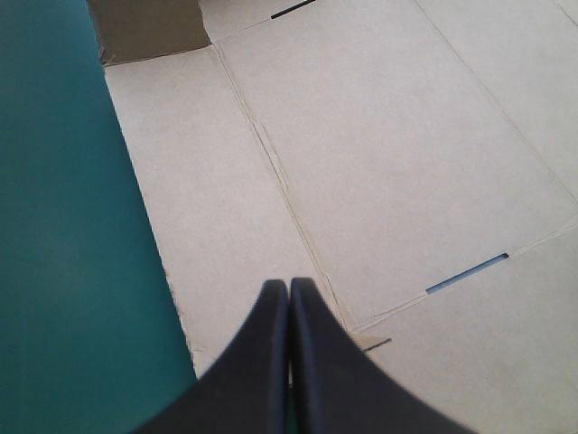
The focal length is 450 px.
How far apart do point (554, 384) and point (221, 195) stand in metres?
0.250

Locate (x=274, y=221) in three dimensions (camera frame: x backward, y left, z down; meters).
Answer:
(-0.332, 0.009, 0.020)

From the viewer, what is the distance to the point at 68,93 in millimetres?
408

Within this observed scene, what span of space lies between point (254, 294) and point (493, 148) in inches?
8.03

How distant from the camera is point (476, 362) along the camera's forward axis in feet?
0.908

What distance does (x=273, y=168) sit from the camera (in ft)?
1.146

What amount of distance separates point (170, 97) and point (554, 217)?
0.311 meters

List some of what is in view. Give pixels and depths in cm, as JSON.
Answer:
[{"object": "board", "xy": [406, 163], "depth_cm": 33.6}]

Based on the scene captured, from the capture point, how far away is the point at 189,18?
0.384m

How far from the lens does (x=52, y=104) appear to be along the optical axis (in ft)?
1.327

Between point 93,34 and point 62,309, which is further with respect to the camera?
point 93,34

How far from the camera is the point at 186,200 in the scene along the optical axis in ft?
1.141

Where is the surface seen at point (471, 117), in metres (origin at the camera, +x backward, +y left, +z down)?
(-0.344, -0.142, -0.059)

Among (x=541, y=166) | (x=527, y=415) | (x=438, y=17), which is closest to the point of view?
(x=527, y=415)

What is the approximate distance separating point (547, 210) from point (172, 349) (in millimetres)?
272

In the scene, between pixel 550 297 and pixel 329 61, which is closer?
pixel 550 297

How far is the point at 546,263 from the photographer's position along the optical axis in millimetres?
294

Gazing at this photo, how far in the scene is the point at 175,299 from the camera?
0.311m
